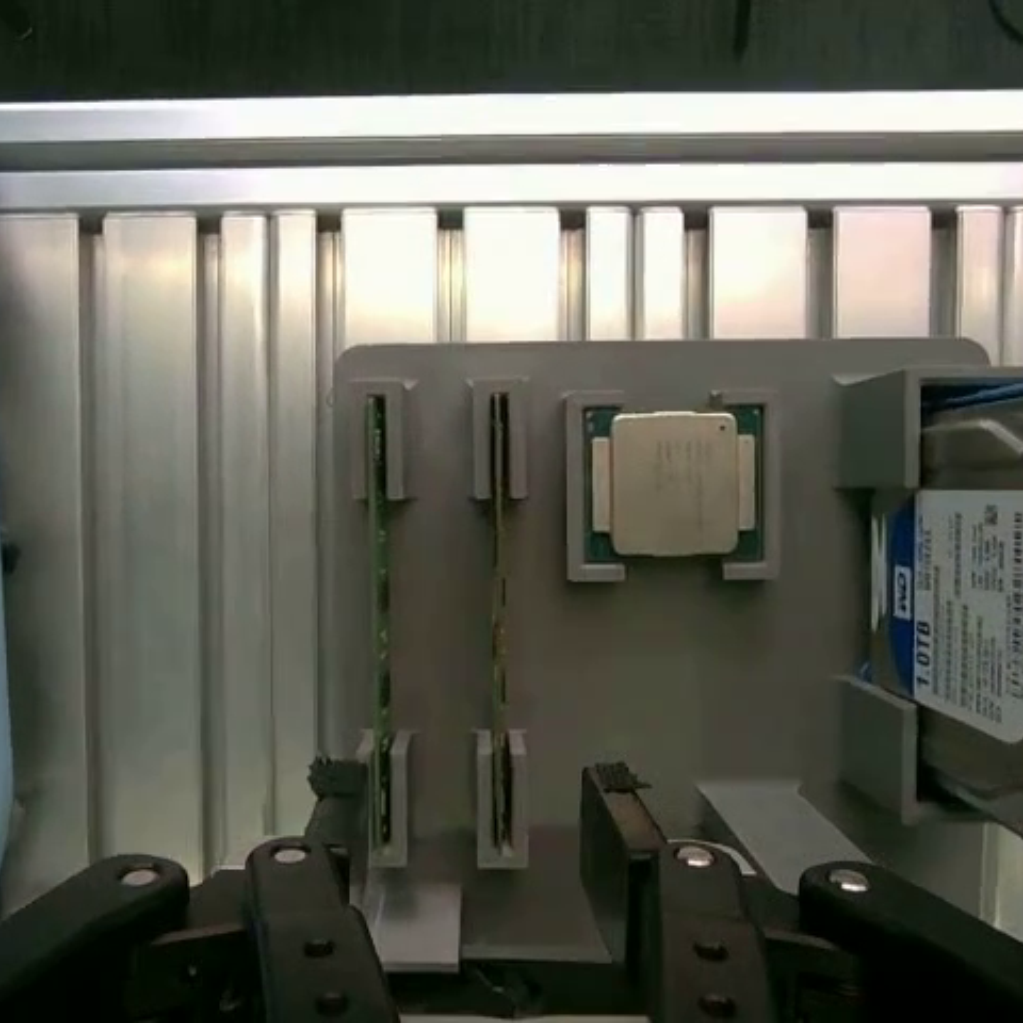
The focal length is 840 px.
**Determine the physical width of the square silver processor chip.
[A] 3.8 centimeters
[B] 7.4 centimeters**
[A]

**What depth does the camera see the square silver processor chip at?
[A] 6.4 centimeters
[B] 12.7 centimeters
[C] 50.3 centimeters
[D] 25.3 centimeters**
[D]

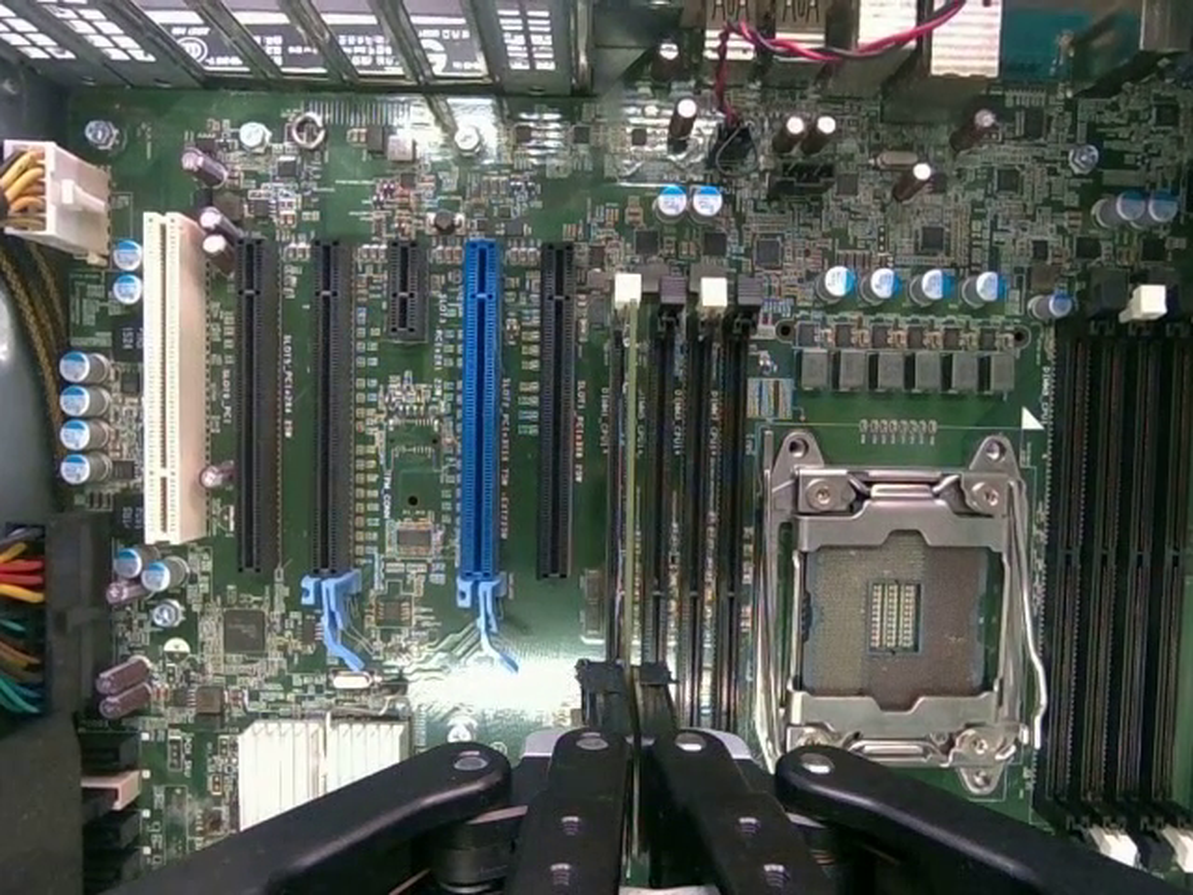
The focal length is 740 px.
**What depth does the camera see the motherboard at?
[A] 14.3 centimeters
[B] 10.2 centimeters
[C] 20.1 centimeters**
[C]

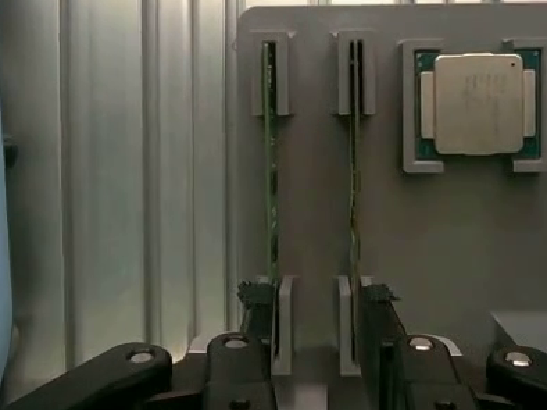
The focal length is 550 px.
**What depth does the camera see the square silver processor chip at?
[A] 11.8 centimeters
[B] 23.4 centimeters**
[B]

